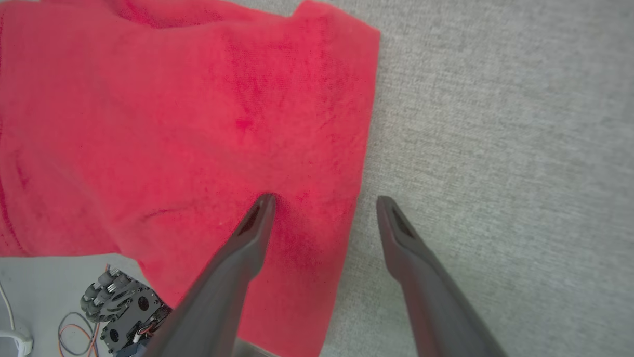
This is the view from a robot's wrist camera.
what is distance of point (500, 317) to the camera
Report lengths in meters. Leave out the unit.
0.106
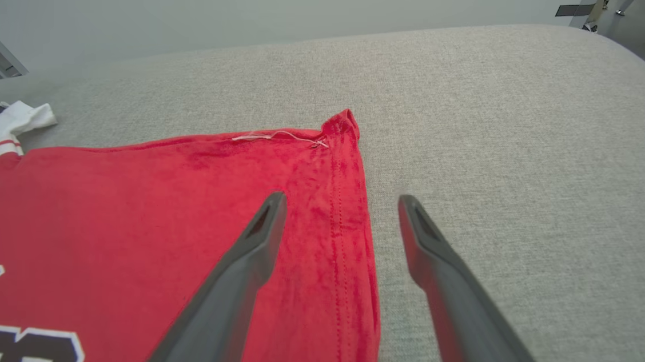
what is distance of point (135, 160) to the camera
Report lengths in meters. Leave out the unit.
0.203
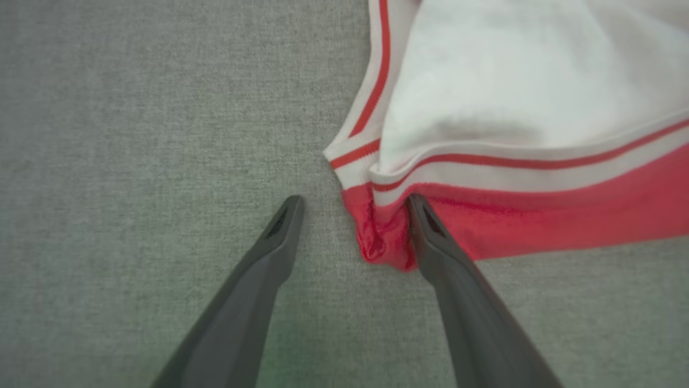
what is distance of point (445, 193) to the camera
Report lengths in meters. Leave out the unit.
0.097
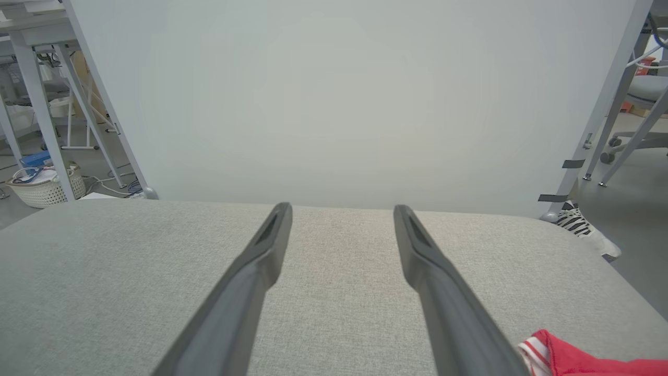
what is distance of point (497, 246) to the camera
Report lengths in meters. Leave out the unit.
0.368
